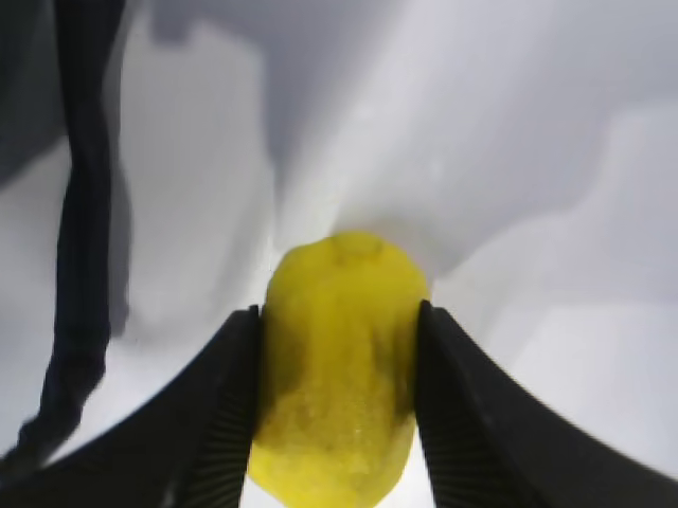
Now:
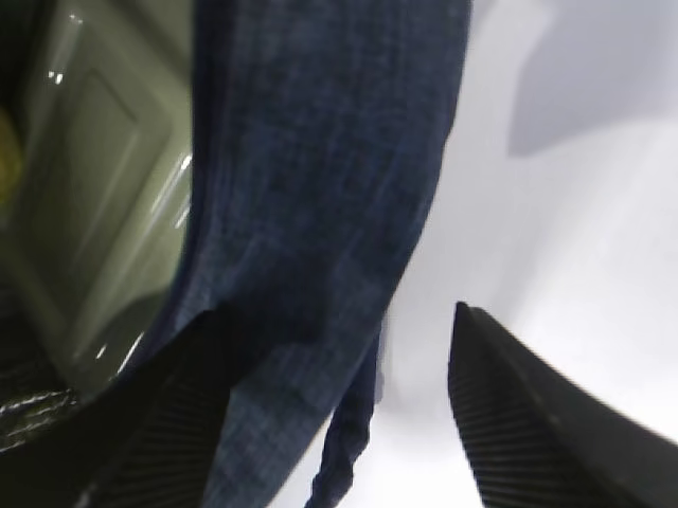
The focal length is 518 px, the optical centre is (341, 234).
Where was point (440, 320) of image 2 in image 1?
[194, 224]
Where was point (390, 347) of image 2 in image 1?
[133, 266]
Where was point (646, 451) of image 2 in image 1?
on the gripper
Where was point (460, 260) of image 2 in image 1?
[215, 144]
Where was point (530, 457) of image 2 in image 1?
on the gripper
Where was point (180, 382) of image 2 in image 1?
on the gripper
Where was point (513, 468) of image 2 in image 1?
on the gripper
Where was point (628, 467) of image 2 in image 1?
on the gripper
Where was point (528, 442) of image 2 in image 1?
on the gripper
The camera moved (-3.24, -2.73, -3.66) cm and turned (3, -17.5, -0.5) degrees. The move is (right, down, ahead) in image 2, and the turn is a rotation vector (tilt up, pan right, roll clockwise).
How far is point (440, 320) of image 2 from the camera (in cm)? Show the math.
In image 1: (194, 224)
Lens distortion: small
Corrected for the turn = (194, 224) rotated by (-3, 17.5, 0.5) degrees = (356, 251)
Disparity in x = 356 - 440 = -84 px
Pixels from centre = 356 - 341 = 15 px
Depth = (focal length * move right - pixels from centre * move ahead) / disparity = (518 * (-3.24) - 15 * (-3.66)) / (-84) = (-1678.32 - (-54.9)) / (-84) = -1623.42 / (-84) = 19.3 cm
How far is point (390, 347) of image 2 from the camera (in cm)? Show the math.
In image 1: (133, 266)
Lens distortion: small
Corrected for the turn = (133, 266) rotated by (-3, 17.5, 0.5) degrees = (301, 289)
Disparity in x = 301 - 390 = -89 px
Pixels from centre = 301 - 341 = -40 px
Depth = (focal length * move right - pixels from centre * move ahead) / disparity = (518 * (-3.24) - (-40) * (-3.66)) / (-89) = (-1678.32 - 146.4) / (-89) = -1824.72 / (-89) = 20.5 cm
